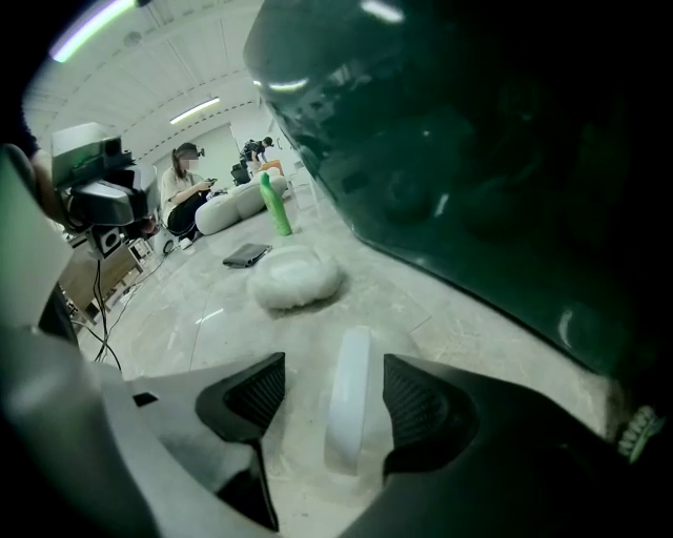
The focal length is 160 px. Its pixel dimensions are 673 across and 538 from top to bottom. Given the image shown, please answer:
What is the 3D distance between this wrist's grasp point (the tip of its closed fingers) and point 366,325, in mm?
113

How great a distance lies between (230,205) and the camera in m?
0.955

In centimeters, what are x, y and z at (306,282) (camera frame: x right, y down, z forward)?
(-4.2, 1.8, 23.4)

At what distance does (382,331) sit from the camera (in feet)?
0.633

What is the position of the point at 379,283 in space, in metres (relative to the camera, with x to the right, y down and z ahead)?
(0.077, 0.023, 0.270)

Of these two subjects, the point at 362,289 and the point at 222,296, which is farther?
the point at 222,296

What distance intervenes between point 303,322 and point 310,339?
36 millimetres

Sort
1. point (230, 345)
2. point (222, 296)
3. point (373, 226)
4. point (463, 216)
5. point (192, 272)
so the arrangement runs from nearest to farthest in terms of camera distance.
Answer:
point (463, 216) → point (230, 345) → point (373, 226) → point (222, 296) → point (192, 272)

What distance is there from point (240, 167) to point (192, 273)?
4633mm

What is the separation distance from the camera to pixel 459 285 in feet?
0.681

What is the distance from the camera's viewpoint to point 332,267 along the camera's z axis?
0.840ft

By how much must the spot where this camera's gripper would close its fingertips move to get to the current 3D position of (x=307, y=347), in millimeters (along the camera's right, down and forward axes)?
(-29, 48, 88)

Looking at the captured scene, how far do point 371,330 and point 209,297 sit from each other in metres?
0.397

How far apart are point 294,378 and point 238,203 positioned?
1.201 m

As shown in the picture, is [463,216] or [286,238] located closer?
[463,216]

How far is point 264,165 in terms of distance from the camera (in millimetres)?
2402

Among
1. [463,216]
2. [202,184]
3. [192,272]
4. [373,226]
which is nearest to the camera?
[463,216]

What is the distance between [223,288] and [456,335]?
488 mm

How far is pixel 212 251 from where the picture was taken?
0.669 m

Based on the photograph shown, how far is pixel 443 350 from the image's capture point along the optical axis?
0.502 ft

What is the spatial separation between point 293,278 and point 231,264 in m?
0.325

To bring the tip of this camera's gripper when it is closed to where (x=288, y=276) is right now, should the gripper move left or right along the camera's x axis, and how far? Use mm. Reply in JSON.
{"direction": "left", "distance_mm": 64}

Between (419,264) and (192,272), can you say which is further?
(192,272)

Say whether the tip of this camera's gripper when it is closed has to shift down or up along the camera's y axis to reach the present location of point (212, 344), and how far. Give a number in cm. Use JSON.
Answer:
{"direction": "down", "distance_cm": 7.7}

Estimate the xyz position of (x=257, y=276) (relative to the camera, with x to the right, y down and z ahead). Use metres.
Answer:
(-0.126, 0.011, 0.241)

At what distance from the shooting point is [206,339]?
232mm

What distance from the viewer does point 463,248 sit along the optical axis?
16.5 cm
